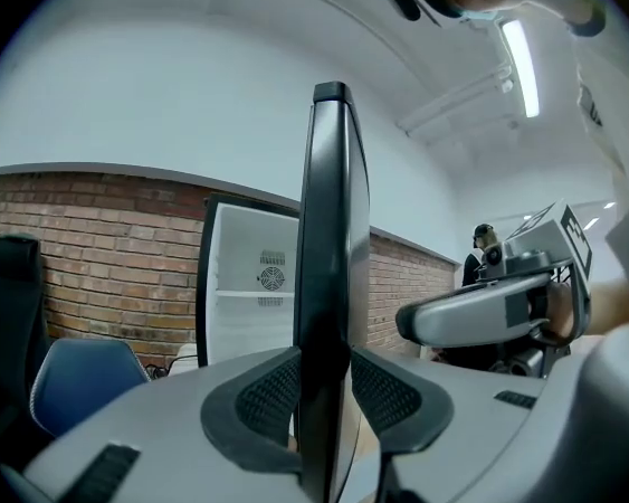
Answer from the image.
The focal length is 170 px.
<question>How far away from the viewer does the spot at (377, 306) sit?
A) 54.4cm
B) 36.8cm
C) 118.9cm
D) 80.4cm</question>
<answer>C) 118.9cm</answer>
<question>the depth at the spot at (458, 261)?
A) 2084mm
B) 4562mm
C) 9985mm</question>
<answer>A) 2084mm</answer>
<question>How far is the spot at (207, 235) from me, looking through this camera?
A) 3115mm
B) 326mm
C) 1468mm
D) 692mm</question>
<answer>B) 326mm</answer>
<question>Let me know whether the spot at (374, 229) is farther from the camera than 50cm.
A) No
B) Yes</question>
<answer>B) Yes</answer>
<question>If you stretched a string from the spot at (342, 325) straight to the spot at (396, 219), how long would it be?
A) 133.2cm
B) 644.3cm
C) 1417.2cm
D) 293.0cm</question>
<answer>A) 133.2cm</answer>
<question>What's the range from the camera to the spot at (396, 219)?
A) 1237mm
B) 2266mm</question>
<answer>A) 1237mm</answer>
